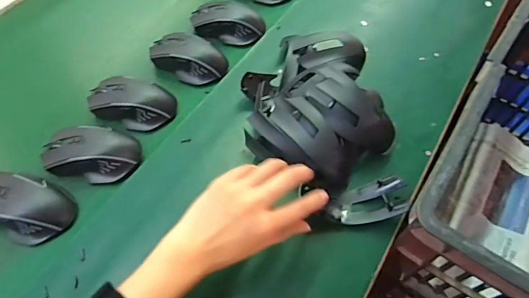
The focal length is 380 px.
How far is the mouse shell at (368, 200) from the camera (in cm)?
43.0
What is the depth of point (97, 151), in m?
0.452
